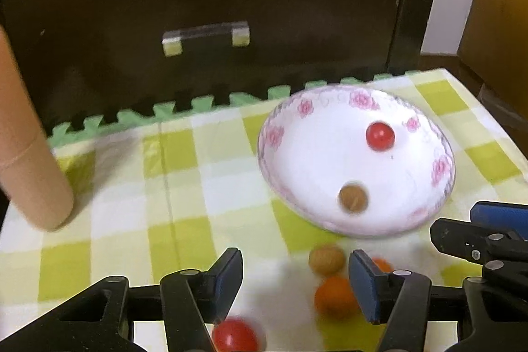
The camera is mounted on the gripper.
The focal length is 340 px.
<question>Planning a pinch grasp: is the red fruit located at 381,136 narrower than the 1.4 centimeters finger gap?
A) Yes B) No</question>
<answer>B</answer>
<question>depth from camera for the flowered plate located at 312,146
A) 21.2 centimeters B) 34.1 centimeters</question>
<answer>B</answer>
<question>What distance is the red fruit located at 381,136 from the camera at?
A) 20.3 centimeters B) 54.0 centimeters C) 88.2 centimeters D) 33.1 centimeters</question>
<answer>D</answer>
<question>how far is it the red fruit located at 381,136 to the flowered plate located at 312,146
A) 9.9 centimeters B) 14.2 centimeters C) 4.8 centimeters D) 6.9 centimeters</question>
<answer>D</answer>
